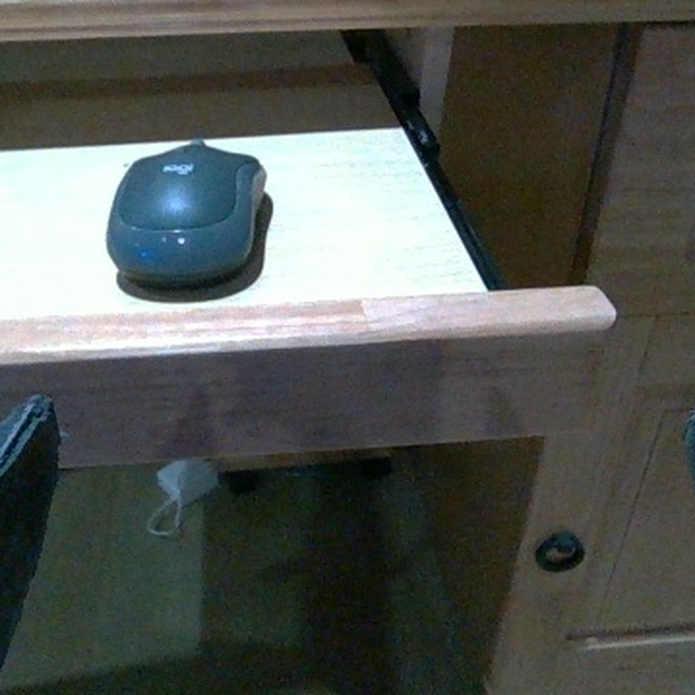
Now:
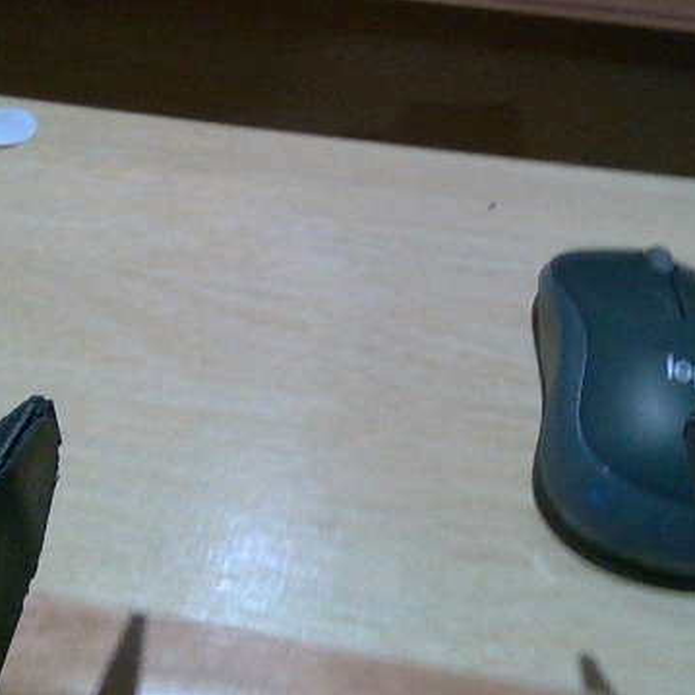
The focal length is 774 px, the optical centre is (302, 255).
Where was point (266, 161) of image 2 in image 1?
out of view
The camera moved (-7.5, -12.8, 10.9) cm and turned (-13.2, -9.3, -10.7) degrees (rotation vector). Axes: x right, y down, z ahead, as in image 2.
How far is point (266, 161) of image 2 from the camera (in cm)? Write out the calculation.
In image 1: out of view, so can't triangulate
Estimated depth ≈ 28.0 cm
